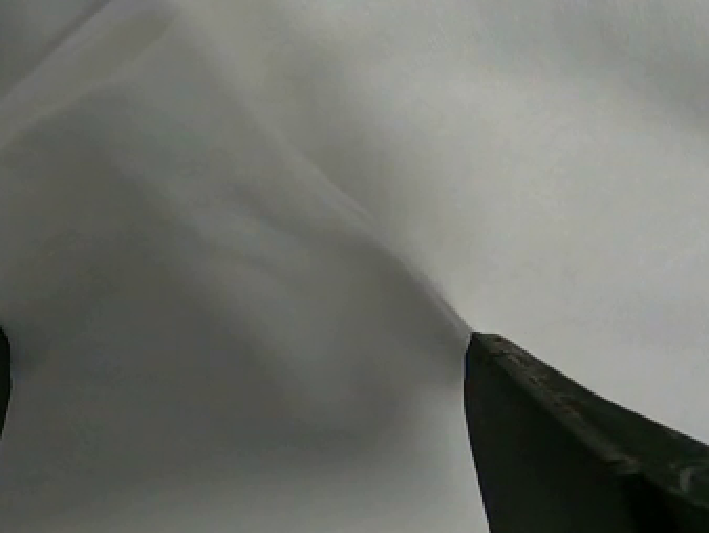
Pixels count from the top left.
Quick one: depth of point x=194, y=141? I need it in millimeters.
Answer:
Approximately 140 mm
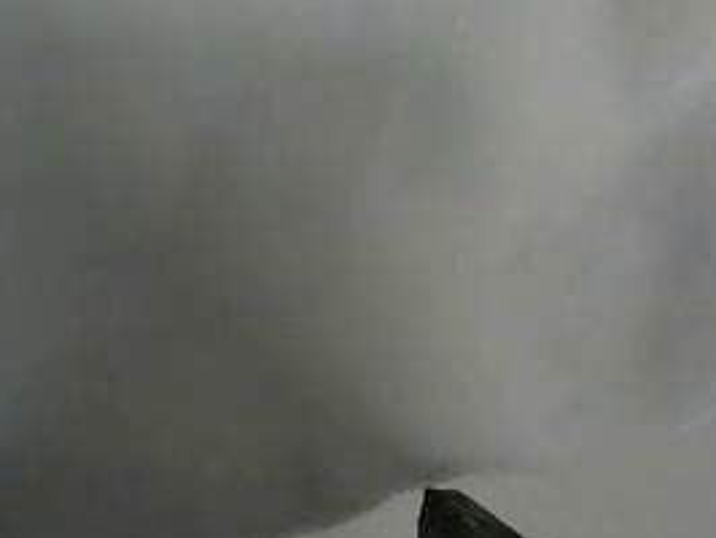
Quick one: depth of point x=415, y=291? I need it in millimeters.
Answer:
Approximately 157 mm
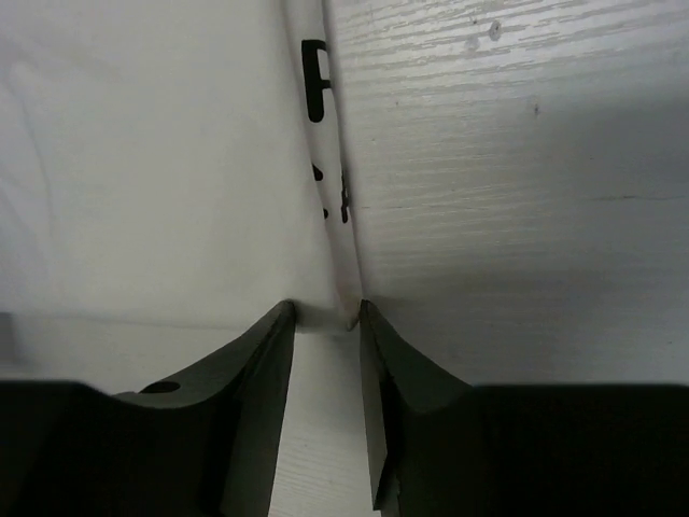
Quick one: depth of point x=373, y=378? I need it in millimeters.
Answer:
Approximately 100 mm
